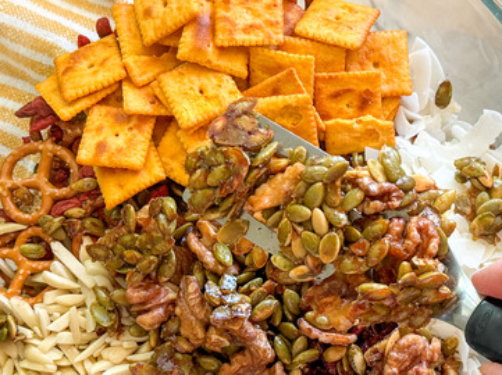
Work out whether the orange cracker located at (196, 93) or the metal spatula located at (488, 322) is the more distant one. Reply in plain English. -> In this photo, of the orange cracker located at (196, 93) and the metal spatula located at (488, 322), the more distant one is the orange cracker.
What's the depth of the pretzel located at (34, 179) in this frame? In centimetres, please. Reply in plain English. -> The camera sees the pretzel located at (34, 179) at a depth of 44.0 centimetres.
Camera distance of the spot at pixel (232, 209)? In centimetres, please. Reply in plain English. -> The depth of the spot at pixel (232, 209) is 40.9 centimetres.
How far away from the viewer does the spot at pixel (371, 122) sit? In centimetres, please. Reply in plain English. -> The z-distance from the camera to the spot at pixel (371, 122) is 43.4 centimetres.
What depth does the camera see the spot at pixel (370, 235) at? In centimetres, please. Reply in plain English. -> Relative to the camera, the spot at pixel (370, 235) sits at a depth of 39.6 centimetres.
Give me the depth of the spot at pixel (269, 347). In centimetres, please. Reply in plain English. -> The spot at pixel (269, 347) lies at roughly 41.1 centimetres from the camera.
